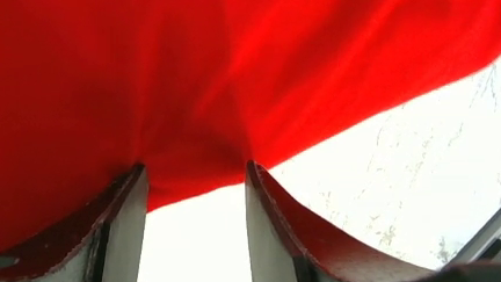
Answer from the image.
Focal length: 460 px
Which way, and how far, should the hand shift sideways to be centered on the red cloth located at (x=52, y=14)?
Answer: Left: 0.036 meters
